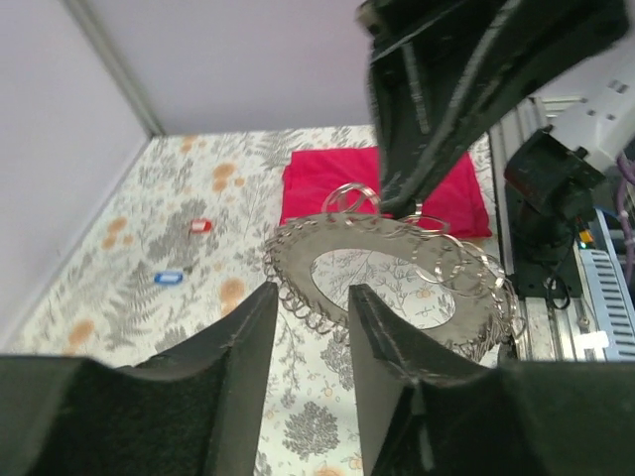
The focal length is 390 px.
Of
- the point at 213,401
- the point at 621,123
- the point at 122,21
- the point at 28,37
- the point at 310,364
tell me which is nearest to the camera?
the point at 213,401

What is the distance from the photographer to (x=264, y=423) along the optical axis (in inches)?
17.26

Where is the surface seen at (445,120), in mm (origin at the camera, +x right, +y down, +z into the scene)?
(52, -51, 159)

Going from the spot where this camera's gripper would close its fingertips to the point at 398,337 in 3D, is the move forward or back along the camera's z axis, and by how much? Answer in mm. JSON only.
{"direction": "back", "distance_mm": 58}

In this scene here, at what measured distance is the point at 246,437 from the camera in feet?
0.356

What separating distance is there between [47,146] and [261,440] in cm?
62.0

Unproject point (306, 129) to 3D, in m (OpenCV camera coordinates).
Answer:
(-0.028, -0.228, 0.775)

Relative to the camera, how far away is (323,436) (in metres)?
0.418

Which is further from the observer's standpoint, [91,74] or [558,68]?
[91,74]

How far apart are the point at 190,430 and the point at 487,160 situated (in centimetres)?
65.2

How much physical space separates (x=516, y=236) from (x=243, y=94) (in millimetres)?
592

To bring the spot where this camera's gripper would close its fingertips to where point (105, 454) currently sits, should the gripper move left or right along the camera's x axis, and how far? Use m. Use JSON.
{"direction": "left", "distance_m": 0.021}

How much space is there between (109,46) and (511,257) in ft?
2.715

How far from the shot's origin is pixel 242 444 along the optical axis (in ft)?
0.341

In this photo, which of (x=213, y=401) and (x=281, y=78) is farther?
(x=281, y=78)

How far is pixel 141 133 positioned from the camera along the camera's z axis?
2.920 feet

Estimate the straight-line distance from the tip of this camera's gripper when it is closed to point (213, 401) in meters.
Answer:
0.077

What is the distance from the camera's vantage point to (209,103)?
0.834 meters

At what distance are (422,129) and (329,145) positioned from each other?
0.578 m

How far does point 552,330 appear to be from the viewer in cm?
43.9

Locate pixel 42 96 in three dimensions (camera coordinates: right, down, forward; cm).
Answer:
(-48.0, -25.4, 66.0)

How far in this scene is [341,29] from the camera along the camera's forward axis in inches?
26.07

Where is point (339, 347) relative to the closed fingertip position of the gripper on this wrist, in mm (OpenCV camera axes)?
(28, 111, 328)

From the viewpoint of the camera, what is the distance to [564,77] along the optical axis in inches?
25.90

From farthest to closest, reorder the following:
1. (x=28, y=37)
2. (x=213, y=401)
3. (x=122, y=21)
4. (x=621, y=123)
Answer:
(x=122, y=21) → (x=28, y=37) → (x=621, y=123) → (x=213, y=401)

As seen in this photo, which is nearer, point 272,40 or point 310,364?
point 310,364
